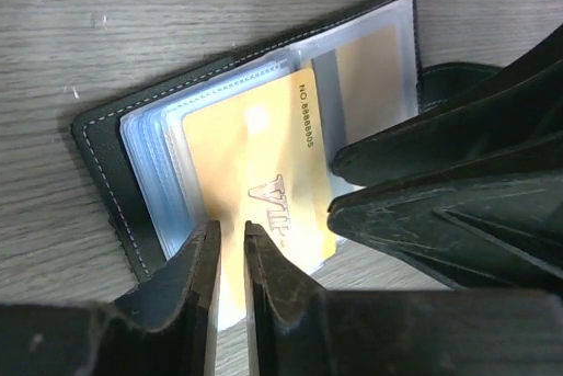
If you scatter-plot the objects' pixel coordinates on matplotlib's default y-up axes without inverting them, which of the yellow-orange credit card near (254, 139) or the tan card near (370, 68) is plotted lower?
the tan card

Is it true that the tan card near (370, 68) is anywhere but the left half of the image?
yes

Cropping steadily from the left border, which object starts losing pixels first: the yellow-orange credit card near (254, 139) or the tan card near (370, 68)?
the yellow-orange credit card

